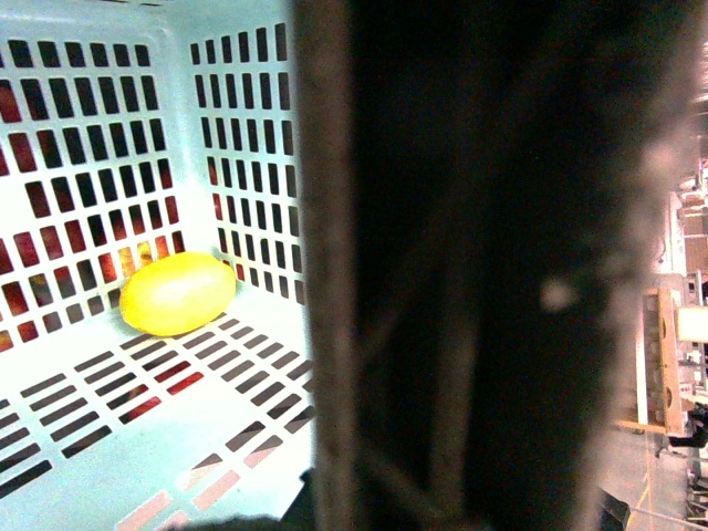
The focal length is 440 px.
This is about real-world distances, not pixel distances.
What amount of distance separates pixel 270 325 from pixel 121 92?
185 millimetres

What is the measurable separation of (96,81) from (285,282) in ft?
0.575

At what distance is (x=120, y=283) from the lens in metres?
0.319

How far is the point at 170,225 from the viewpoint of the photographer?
332mm

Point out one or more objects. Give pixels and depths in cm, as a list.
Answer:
- lemon [178,294]: 31.4 cm

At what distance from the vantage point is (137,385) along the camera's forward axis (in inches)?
10.87

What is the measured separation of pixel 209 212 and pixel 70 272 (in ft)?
0.330

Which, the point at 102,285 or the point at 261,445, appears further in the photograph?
the point at 102,285

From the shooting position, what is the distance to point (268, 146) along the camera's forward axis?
28.4 cm

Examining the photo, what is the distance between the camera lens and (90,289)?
303 mm

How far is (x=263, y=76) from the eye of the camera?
268 mm

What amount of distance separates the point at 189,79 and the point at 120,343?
190 mm

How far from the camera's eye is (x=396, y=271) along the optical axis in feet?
0.280

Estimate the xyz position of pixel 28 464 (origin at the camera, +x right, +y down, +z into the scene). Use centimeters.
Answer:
(-17.1, 10.1, 23.0)

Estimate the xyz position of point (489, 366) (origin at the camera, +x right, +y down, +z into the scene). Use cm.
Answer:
(2.6, 1.8, 8.5)

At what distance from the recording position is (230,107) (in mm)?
289
